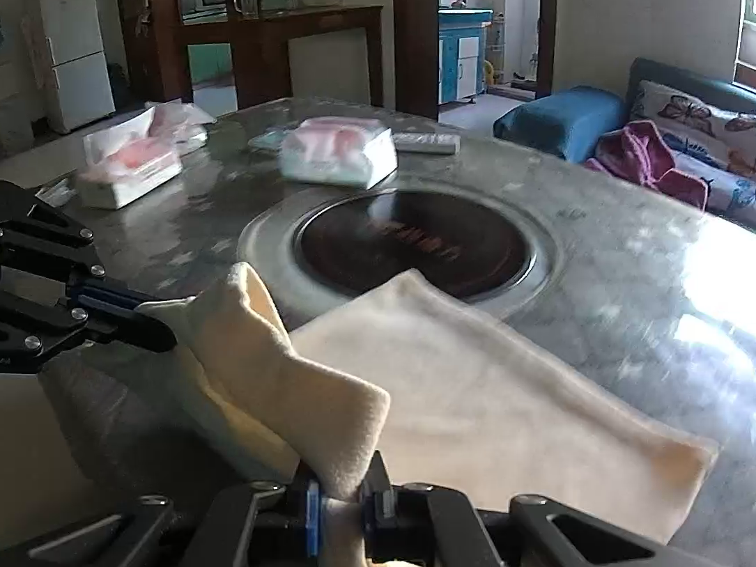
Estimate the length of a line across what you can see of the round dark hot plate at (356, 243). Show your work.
True size ≈ 23.9 cm
Edge pixels: (294, 238), (530, 249)
Size in the image = sqrt((530 - 294)^2 + (249 - 238)^2) = 236 px
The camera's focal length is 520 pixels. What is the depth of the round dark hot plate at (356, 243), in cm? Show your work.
Depth = focal length * true size / size in the image = 520 * 23.9 / 236 = 52.7 cm
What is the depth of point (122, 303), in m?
0.242
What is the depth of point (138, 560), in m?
0.070
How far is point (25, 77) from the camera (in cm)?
361.5
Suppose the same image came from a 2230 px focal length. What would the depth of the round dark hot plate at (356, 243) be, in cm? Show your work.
Depth = focal length * true size / size in the image = 2230 * 23.9 / 236 = 225.8 cm
